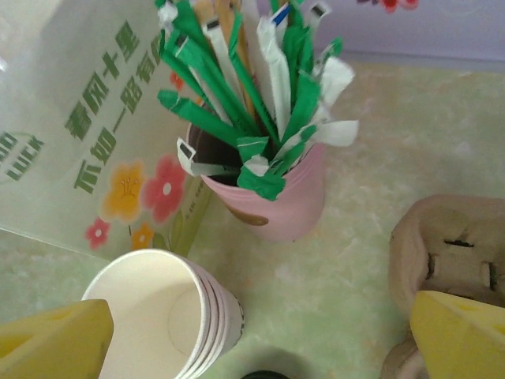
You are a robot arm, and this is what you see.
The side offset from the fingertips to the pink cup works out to 27 millimetres right.
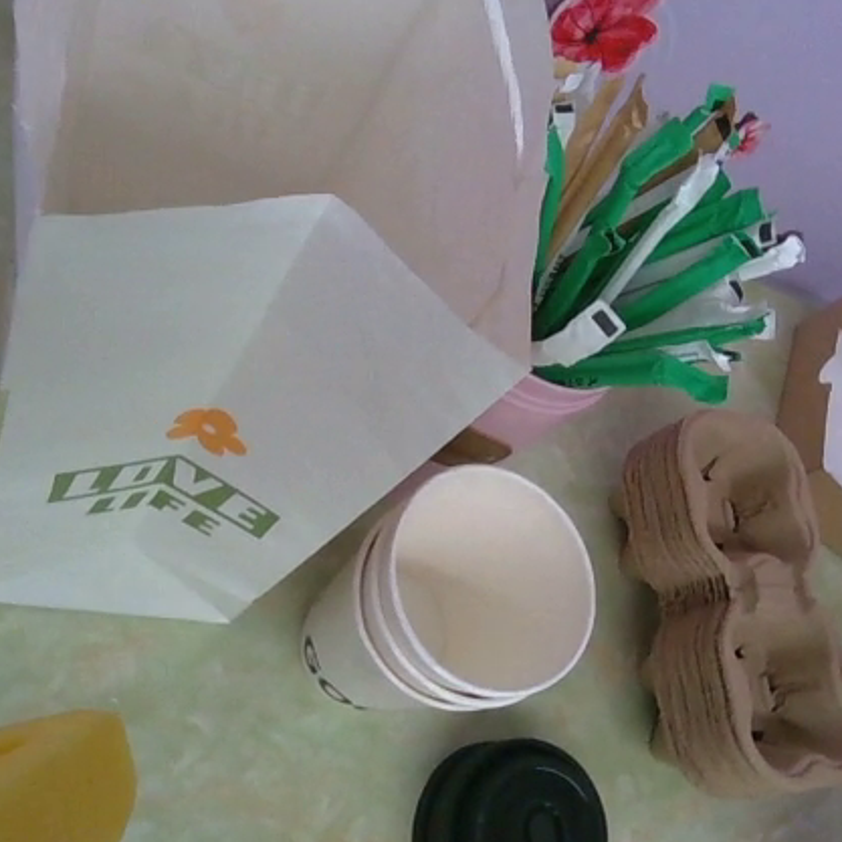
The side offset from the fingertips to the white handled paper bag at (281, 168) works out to 119 millimetres left.
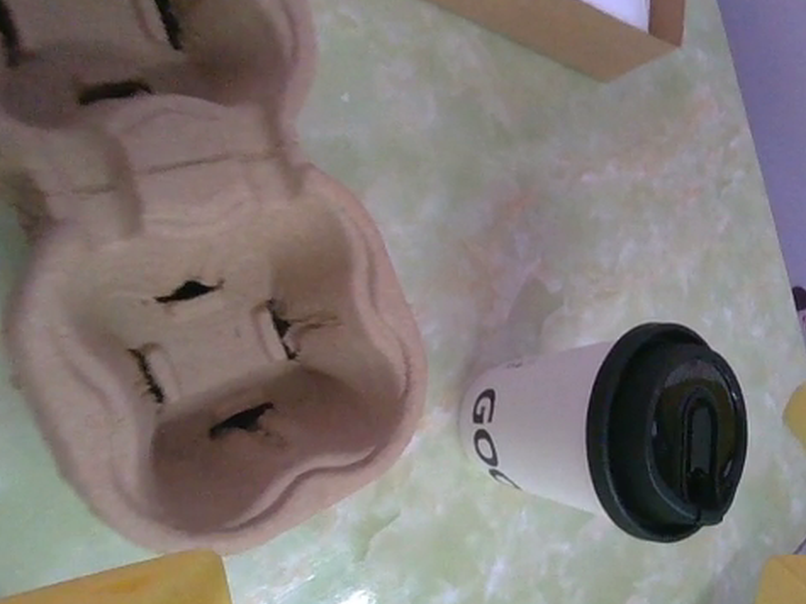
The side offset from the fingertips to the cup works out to 50 millimetres right.
